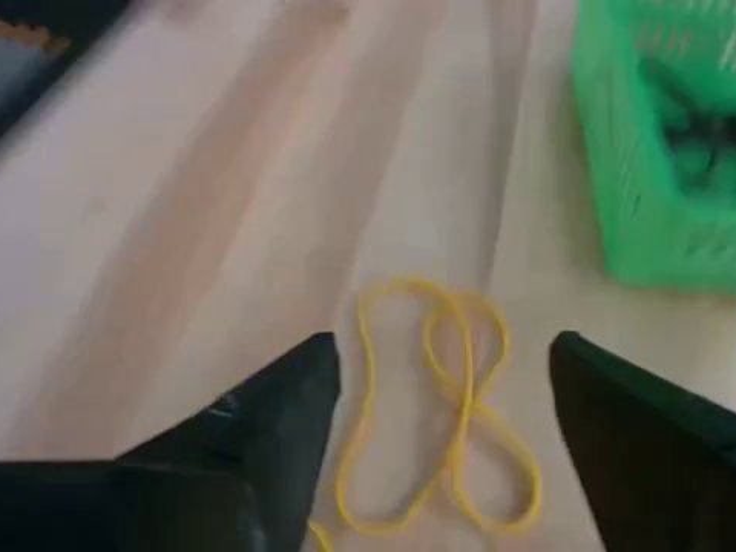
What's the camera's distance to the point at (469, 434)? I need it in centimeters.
About 14.2cm.
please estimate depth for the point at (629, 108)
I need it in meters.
About 0.139m.
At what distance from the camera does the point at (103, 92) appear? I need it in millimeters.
About 216mm.
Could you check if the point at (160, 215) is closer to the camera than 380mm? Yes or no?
Yes.
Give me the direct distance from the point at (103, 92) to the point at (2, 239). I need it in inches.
About 3.0in.
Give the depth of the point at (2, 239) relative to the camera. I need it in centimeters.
About 17.6cm.
